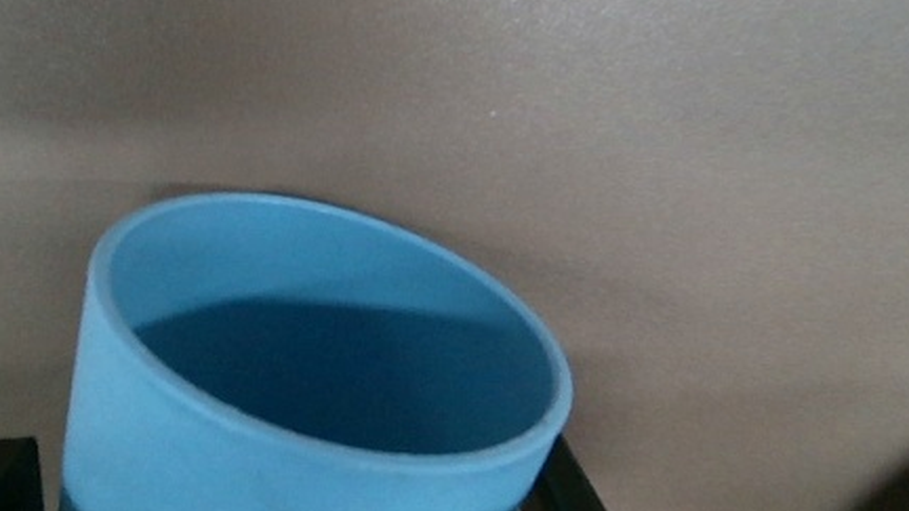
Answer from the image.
1. How far is the fingertip position from the cup? Roughly is fine.
~1 cm
